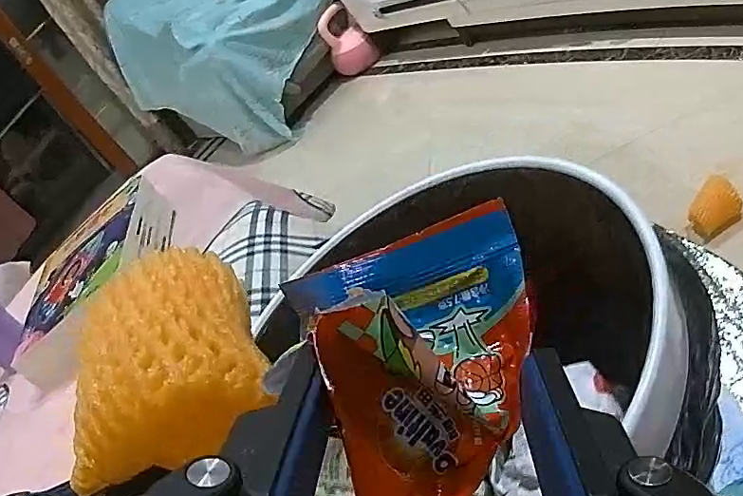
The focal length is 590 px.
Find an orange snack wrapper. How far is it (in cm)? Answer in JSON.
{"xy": [417, 328], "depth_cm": 12.1}
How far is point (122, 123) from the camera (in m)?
2.563
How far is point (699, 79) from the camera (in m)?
1.019
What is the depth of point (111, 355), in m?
0.139
